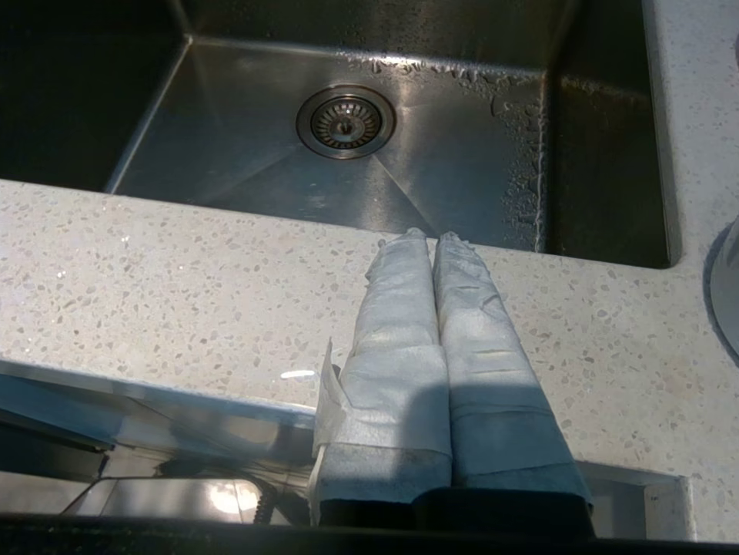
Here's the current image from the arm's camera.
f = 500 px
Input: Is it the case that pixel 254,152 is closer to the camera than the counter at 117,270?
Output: no
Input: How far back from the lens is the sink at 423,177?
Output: roughly 21.5 inches
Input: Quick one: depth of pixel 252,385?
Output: roughly 8.5 inches
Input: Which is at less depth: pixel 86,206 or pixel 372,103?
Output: pixel 86,206
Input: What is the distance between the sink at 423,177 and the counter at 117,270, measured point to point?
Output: roughly 14.4 inches
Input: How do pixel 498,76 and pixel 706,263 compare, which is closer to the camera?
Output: pixel 706,263
